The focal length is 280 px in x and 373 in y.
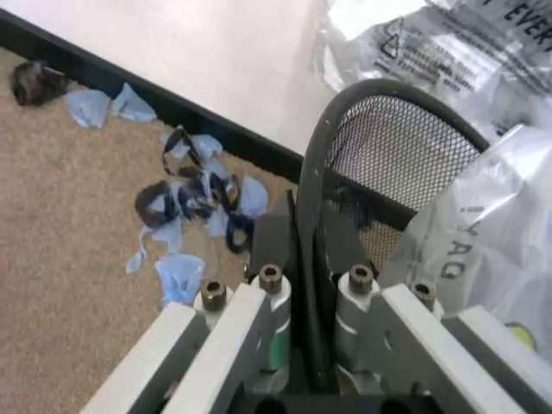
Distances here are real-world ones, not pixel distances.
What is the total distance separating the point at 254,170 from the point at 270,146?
44 mm

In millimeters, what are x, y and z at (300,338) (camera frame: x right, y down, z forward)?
(9, 36, 104)

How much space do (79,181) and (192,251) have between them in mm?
165

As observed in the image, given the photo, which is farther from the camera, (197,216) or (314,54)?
(197,216)

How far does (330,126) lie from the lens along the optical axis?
0.470 ft

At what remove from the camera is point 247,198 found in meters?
0.453

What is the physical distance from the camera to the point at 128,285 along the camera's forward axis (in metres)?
0.348

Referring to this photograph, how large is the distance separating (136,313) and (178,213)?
0.115 m

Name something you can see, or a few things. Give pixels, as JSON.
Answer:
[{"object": "black mesh trash bin", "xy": [379, 128]}]

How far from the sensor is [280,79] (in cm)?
39.4

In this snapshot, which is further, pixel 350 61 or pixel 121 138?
pixel 121 138

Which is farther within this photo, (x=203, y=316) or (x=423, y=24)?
(x=423, y=24)

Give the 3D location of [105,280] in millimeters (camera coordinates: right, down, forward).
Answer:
(-207, 64, 340)

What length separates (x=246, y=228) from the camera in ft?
1.426

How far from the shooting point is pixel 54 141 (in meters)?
0.381

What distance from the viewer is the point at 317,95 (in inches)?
15.86

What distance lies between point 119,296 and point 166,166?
0.154 m

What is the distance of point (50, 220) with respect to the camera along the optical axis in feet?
1.121
